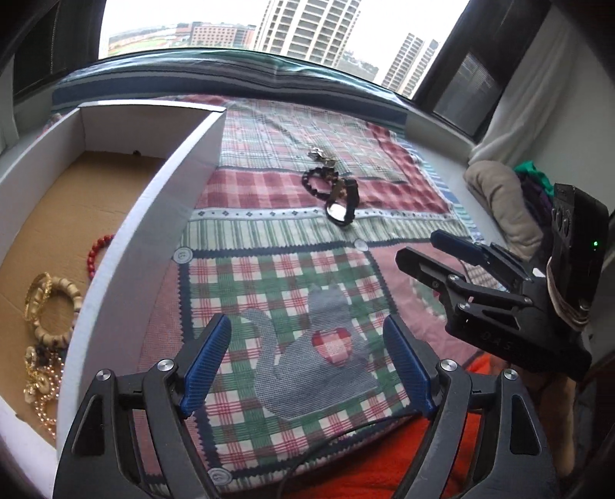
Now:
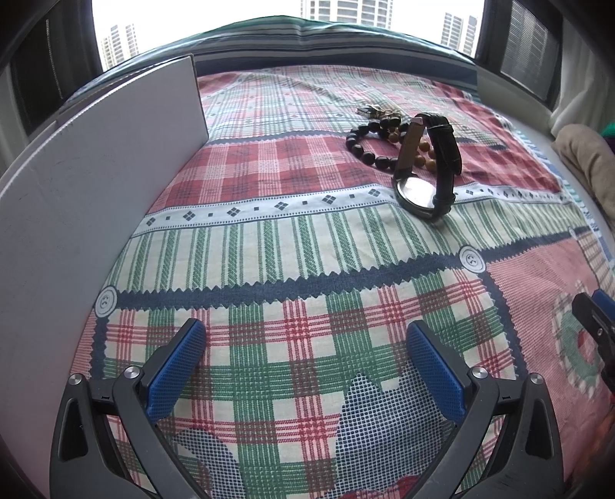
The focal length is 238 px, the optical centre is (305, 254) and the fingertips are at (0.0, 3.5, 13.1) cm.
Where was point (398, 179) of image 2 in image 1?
[327, 205]
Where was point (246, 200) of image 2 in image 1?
[254, 209]
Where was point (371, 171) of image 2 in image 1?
[315, 199]
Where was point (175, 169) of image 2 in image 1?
[205, 182]
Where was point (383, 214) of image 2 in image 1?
[319, 222]
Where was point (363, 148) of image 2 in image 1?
[311, 185]
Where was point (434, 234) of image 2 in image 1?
[342, 232]
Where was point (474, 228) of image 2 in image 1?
[365, 231]
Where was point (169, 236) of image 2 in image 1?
[217, 222]
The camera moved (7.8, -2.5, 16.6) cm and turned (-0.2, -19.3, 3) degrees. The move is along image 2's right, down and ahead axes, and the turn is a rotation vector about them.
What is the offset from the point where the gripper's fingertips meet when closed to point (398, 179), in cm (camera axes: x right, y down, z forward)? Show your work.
Same point in image 1: (327, 205)
Lens distortion: too large to triangulate
Estimated depth: about 16.6 cm
Right of the camera: about 7.1 cm
Down from the camera: about -5.7 cm
Offset = (right, down, depth) - fingertips = (7.1, -5.7, 16.6) - (0.0, 3.5, 13.1) = (7.1, -9.2, 3.5) cm
Is that point where the fingertips would close? no
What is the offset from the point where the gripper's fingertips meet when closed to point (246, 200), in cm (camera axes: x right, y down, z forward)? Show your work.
Same point in image 1: (254, 209)
Lens distortion: small
With the camera's turn undone = (254, 209) rotated by (0.2, 19.3, -3) degrees = (333, 209)
Parallax in x = 333 - 246 = 87 px
Pixels from centre = 333 - 305 = 28 px
Depth = (focal length * move right - pixels from centre * move ahead) / parallax = (238 * 7.8 - 28 * 16.6) / 87 = (1856.4 - 464.8) / 87 = 1391.6 / 87 = 16.0 cm
Right of the camera: about -4.2 cm
Down from the camera: about -3.8 cm
Offset = (right, down, depth) - fingertips = (-4.2, -3.8, 16.0) - (0.0, 3.5, 13.1) = (-4.2, -7.3, 2.9) cm
Is that point where the fingertips would close? no
